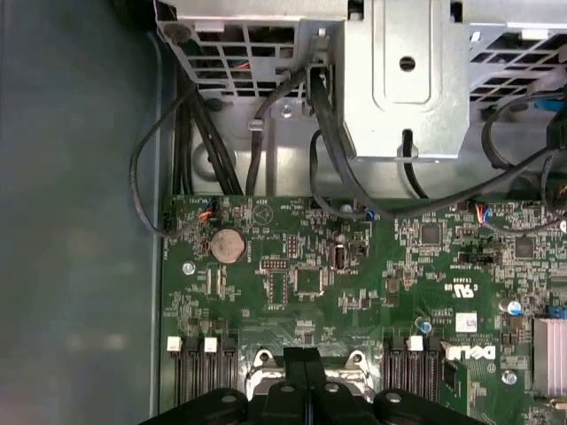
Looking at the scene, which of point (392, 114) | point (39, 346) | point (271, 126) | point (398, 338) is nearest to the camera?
point (39, 346)

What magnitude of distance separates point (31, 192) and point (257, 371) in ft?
0.501

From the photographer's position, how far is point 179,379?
0.208m

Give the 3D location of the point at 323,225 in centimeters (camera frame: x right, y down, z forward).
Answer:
(2.5, 0.6, 21.3)

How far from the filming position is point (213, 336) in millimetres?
210

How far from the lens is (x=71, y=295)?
12.8 cm

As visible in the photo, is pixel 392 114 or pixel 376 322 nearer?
pixel 392 114

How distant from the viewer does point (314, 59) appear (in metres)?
0.167

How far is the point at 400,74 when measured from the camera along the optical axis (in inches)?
5.22

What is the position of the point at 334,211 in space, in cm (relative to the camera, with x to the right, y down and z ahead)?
(3.1, -0.3, 20.8)

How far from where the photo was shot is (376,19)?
5.26 inches

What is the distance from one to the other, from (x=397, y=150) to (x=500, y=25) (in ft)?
0.213

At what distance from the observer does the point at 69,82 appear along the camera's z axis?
0.411 feet

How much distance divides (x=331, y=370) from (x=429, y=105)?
14.7 cm

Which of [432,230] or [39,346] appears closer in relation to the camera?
[39,346]

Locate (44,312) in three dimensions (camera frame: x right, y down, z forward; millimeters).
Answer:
(-77, 32, 114)

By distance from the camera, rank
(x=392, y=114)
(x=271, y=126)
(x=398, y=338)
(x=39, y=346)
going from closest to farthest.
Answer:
1. (x=39, y=346)
2. (x=392, y=114)
3. (x=398, y=338)
4. (x=271, y=126)

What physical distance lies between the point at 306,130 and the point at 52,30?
0.145 meters

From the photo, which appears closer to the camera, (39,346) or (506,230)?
(39,346)

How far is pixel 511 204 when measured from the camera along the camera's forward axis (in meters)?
0.214

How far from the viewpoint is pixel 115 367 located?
161 millimetres

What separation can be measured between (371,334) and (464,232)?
0.276ft

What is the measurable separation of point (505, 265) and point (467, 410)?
88 mm
